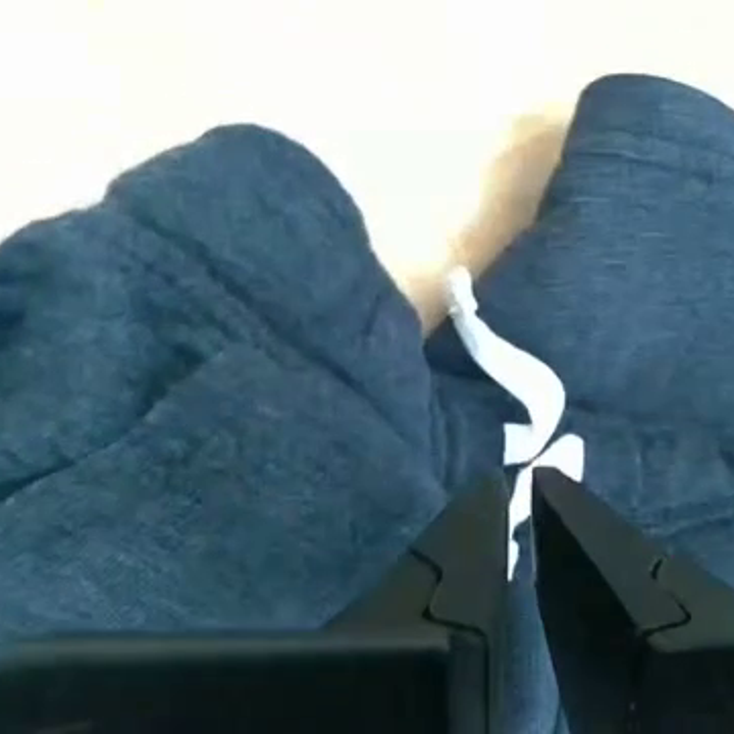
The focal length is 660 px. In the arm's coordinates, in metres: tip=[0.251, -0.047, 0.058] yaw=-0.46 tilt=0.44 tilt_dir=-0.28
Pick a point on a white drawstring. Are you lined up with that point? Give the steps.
White drawstring: at (531, 384)
Going straight down, the gripper lands at: (445, 436)
Gap right in the image ≈ 0.025 m
Gap up in the image ≈ 0.006 m
Image right, in the arm's axes = (cos(yaw), sin(yaw)) = (cos(-0.46), sin(-0.46)) = (0.896, -0.444)
Image up, in the arm's axes = (-sin(yaw), cos(yaw)) = (0.444, 0.896)
Move = gap right * image right + gap up * image up = 0.025 * (0.896, -0.444) + 0.006 * (0.444, 0.896) = (0.025, -0.006) m
Goal = tip + move = (0.251, -0.047) + (0.025, -0.006) = (0.276, -0.053) m
Distance to move = sqrt(0.025^2 + (-0.006)^2) = 0.026 m
Lined up (within 0.02 m)? 0.026 >= 0.02, so no
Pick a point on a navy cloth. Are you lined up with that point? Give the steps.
Navy cloth: at (162, 408)
Going straight down, the gripper lands at: (445, 436)
Gap right in the image ≈ -0.052 m
Gap up in the image ≈ 0.021 m
Image right, in the arm's axes = (cos(yaw), sin(yaw)) = (cos(-0.46), sin(-0.46)) = (0.896, -0.444)
Image up, in the arm's axes = (-sin(yaw), cos(yaw)) = (0.444, 0.896)
Move = gap right * image right + gap up * image up = -0.052 * (0.896, -0.444) + 0.021 * (0.444, 0.896) = (-0.037, 0.042) m
Goal = tip + move = (0.251, -0.047) + (-0.037, 0.042) = (0.214, -0.005) m
Distance to move = sqrt((-0.037)^2 + 0.042^2) = 0.056 m
Lined up (within 0.02 m)? 0.056 >= 0.02, so no
